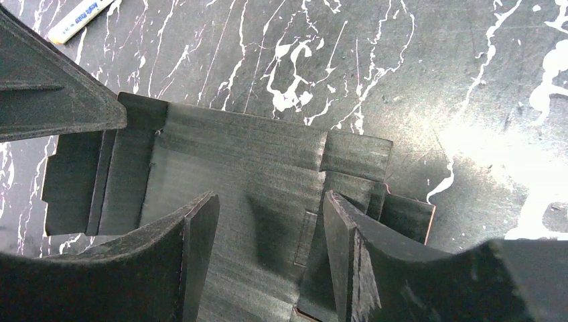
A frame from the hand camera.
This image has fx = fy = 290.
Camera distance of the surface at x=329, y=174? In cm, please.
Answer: It's about 15.3 centimeters away.
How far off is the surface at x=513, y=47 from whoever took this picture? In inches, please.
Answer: It's roughly 4.8 inches from the lens.
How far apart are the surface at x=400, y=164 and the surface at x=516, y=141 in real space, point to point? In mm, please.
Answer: approx 47 millimeters
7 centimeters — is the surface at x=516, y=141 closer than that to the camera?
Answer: No
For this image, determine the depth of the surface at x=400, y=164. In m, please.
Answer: Approximately 0.141 meters.
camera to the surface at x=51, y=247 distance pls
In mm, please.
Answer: 278 millimeters or so.
